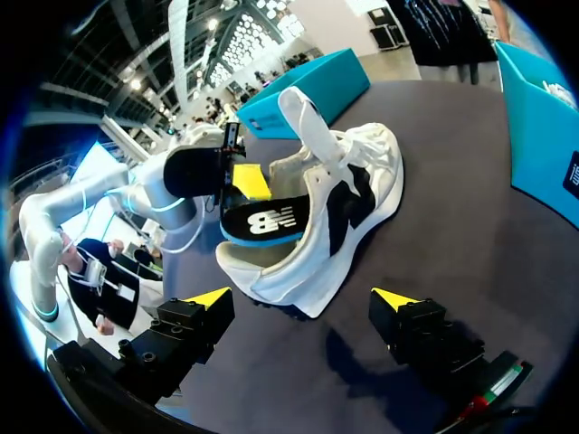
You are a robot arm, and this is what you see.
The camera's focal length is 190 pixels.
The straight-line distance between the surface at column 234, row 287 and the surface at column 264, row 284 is 0.180 m.
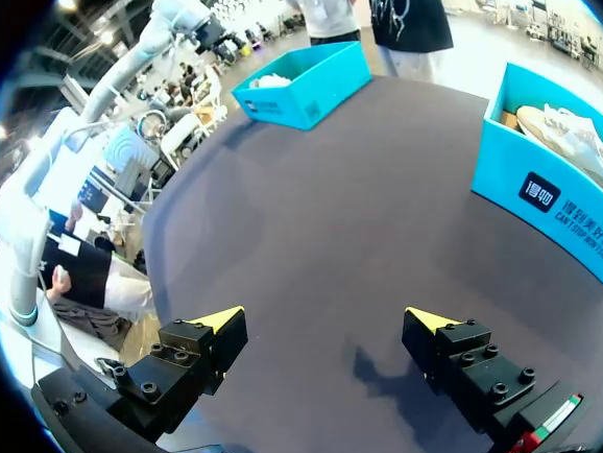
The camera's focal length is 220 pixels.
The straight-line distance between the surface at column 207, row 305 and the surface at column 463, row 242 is 0.476 m.
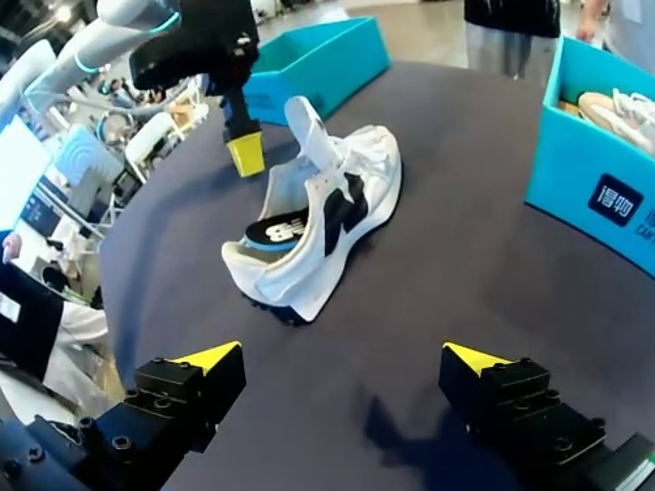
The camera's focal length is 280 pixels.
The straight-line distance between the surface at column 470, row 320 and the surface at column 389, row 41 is 3.435 m.
